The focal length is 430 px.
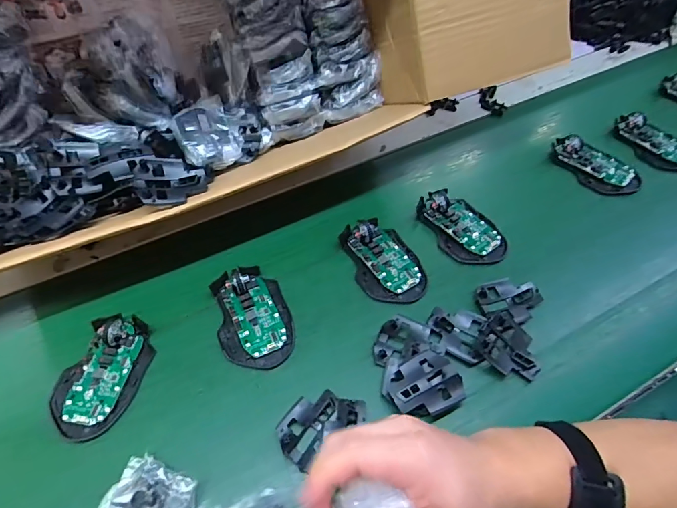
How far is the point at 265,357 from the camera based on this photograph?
1.378ft

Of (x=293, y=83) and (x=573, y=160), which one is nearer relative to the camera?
(x=293, y=83)

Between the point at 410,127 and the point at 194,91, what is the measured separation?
30.9 centimetres

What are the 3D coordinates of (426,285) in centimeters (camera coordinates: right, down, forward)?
(9.5, 3.5, 47.1)

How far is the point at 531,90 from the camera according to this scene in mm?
704

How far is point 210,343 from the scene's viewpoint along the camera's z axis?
1.414 feet

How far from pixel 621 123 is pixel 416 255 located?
393 millimetres

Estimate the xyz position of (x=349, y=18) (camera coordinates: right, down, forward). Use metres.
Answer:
(0.013, -0.282, 0.517)

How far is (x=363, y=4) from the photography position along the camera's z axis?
0.521m

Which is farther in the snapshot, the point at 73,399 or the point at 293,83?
the point at 293,83

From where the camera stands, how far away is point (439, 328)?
43.3 cm

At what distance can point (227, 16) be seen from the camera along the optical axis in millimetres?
514

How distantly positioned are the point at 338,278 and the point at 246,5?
318 millimetres

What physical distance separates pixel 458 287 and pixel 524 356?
0.097 metres

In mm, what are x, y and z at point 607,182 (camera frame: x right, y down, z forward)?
(346, -91, 561)

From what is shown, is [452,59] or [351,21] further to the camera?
[351,21]

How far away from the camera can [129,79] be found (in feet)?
1.386

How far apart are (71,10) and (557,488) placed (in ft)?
2.022

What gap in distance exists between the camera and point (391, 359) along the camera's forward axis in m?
0.414

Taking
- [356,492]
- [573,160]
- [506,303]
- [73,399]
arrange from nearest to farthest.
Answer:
1. [356,492]
2. [73,399]
3. [506,303]
4. [573,160]

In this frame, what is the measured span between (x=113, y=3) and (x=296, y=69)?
0.674 ft

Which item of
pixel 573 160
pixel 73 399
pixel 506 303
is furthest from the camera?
pixel 573 160

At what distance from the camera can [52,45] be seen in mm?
451
